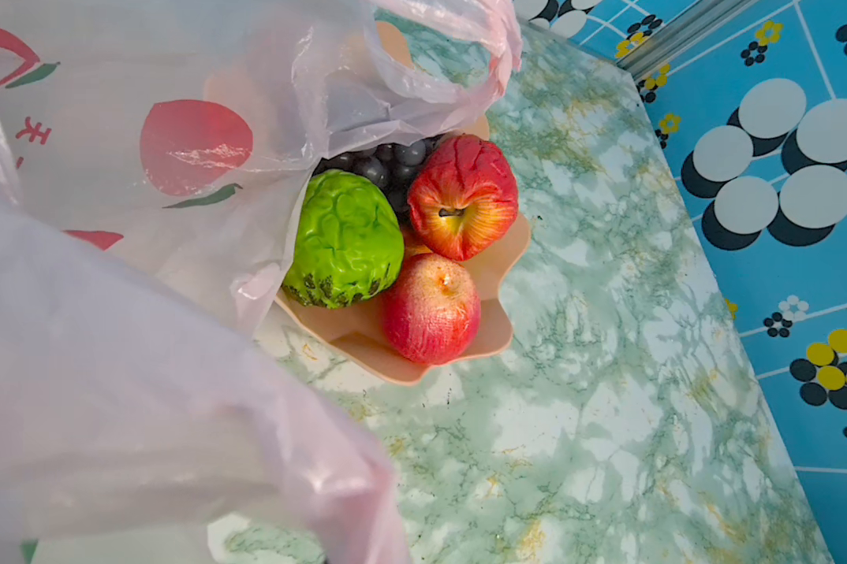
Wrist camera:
true width of the bumpy red fruit at pixel (460, 200) ... 7 cm
true width of the bumpy green fruit at pixel (350, 246) ... 6 cm
straight-line distance the bumpy green fruit at pixel (350, 246) to the bumpy red fruit at pixel (460, 200) ... 8 cm
